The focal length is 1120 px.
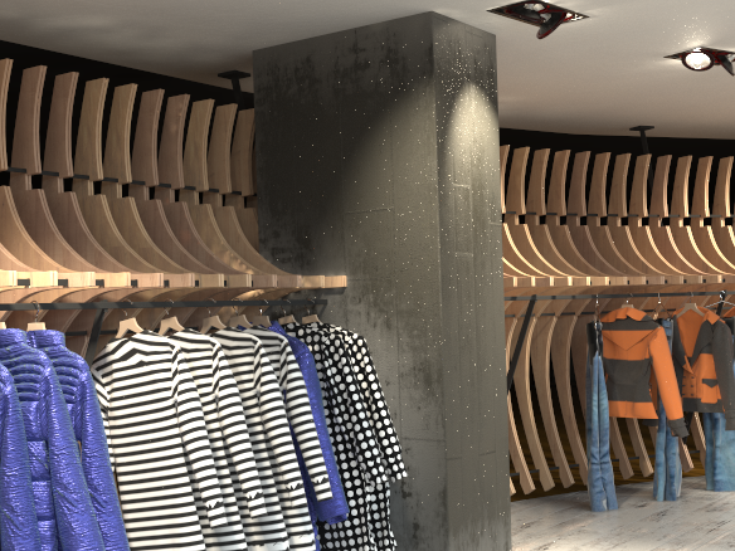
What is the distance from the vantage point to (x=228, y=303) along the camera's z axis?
199 inches

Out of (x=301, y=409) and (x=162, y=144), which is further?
(x=162, y=144)

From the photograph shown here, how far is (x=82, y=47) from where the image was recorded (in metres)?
5.74

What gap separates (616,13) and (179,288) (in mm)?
2501

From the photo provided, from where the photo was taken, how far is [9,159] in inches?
405

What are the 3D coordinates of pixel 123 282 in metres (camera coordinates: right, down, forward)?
(-0.96, 0.03, 4.37)

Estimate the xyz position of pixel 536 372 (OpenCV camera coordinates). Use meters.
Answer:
(1.24, 0.72, 8.21)

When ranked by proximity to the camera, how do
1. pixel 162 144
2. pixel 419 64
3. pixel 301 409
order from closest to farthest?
1. pixel 301 409
2. pixel 419 64
3. pixel 162 144

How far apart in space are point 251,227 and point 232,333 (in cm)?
142

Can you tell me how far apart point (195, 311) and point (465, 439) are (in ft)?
4.92

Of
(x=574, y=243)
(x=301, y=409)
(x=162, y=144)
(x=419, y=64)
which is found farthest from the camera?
(x=574, y=243)

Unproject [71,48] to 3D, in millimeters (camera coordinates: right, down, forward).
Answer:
(-1529, -1169, 5761)

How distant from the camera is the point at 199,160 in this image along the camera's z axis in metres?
5.89

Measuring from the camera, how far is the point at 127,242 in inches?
213

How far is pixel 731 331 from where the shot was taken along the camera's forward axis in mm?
8096

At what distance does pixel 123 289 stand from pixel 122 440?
727 millimetres

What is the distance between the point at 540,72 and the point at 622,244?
223 centimetres

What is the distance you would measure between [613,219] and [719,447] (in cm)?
189

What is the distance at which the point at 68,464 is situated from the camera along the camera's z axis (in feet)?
12.3

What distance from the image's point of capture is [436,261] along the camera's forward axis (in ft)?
17.4

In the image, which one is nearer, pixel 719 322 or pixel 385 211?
pixel 385 211

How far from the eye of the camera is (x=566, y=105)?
7932 mm
